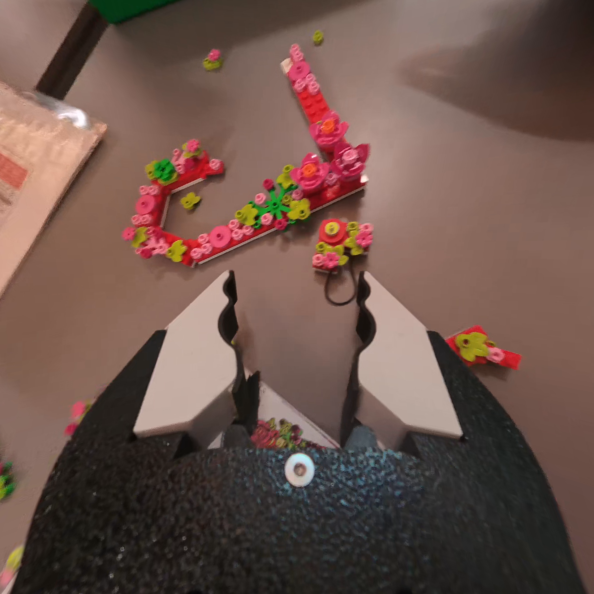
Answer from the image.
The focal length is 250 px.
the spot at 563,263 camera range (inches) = 5.5
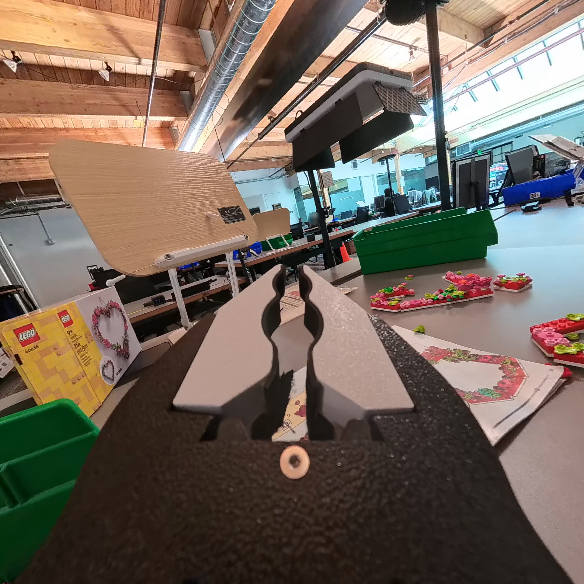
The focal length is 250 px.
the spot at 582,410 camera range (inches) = 6.6
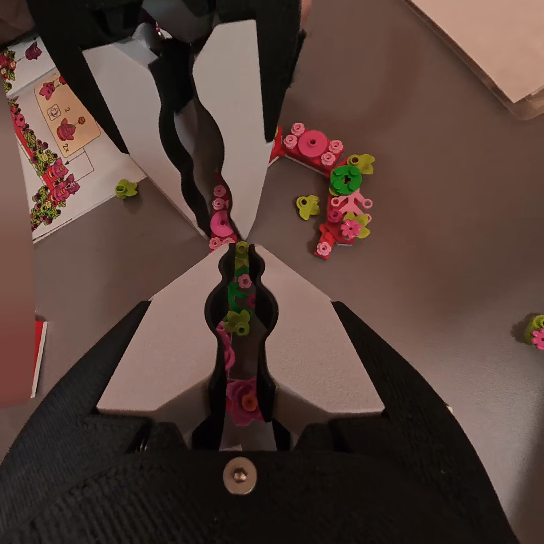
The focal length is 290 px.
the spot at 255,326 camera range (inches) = 6.7
